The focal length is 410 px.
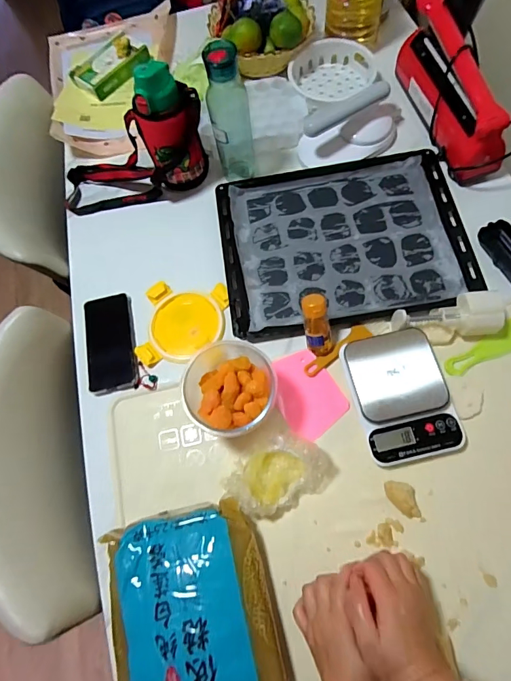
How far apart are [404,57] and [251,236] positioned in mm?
443

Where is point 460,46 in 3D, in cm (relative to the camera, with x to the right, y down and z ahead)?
(31.8, -45.5, 63.5)

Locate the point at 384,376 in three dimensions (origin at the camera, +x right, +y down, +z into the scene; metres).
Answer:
(0.182, 0.051, 0.581)

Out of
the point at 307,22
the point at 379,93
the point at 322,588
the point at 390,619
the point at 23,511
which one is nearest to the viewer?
the point at 390,619

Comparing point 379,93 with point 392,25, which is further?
point 392,25

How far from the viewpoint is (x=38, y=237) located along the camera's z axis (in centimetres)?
71.7

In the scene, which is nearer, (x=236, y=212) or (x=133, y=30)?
(x=236, y=212)

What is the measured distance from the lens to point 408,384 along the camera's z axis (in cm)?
56.9

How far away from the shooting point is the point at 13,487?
57.7cm

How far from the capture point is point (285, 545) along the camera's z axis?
1.785 ft

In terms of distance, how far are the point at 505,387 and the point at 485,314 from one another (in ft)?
0.36

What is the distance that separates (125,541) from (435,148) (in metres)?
0.79

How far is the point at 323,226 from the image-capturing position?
2.329 ft

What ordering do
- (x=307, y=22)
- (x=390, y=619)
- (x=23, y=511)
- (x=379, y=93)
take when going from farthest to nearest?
(x=307, y=22)
(x=379, y=93)
(x=23, y=511)
(x=390, y=619)

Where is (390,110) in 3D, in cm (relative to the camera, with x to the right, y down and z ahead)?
(24.8, -42.1, 75.3)

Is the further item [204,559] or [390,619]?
[204,559]

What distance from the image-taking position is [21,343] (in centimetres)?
62.4

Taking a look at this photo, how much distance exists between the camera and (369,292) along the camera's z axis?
0.66m

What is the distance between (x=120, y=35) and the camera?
0.88 meters

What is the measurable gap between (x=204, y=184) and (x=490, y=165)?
1.617ft

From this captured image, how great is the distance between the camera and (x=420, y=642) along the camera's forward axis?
0.41 m

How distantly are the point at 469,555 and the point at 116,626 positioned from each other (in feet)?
1.47

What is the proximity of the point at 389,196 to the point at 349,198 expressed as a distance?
6.9 centimetres
